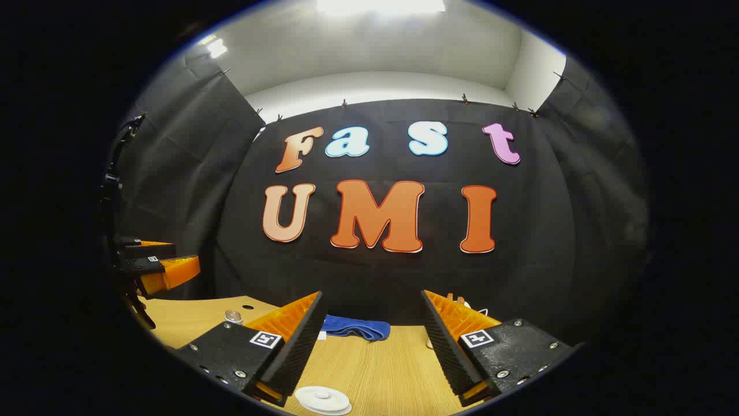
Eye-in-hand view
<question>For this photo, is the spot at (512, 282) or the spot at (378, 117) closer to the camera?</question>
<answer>It looks like the spot at (512, 282) is nearer.</answer>
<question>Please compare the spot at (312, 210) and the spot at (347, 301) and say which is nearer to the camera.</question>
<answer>The spot at (347, 301) sits closer.</answer>
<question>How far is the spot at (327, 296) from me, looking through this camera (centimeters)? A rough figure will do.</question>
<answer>The depth is 69 centimeters.</answer>
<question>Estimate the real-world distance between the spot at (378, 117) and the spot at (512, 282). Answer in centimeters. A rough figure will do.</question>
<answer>Just about 116 centimeters.</answer>
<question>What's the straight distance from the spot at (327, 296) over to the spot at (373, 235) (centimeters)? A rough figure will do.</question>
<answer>Approximately 35 centimeters.</answer>
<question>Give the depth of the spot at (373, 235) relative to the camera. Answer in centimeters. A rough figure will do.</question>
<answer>The camera is 72 centimeters from the spot at (373, 235).</answer>
